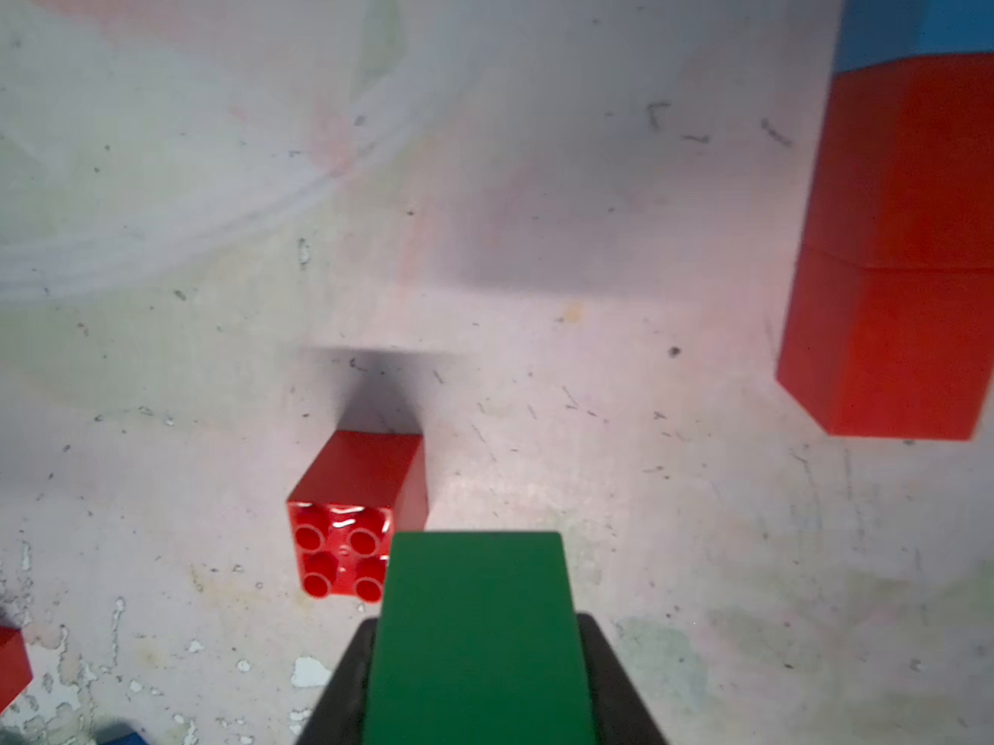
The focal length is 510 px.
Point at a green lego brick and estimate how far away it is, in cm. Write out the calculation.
Pixel: (476, 681)
Opposite edges: (373, 658), (583, 658)
Apparent size = 583 - 373 = 210 px
Actual size: about 3.0 cm
Distance from the camera = focal length * actual size / apparent size = 510 * 3.0 / 210 = 7.3 cm
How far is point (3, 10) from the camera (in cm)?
15.4
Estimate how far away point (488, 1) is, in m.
0.135
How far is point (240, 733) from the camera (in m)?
0.245
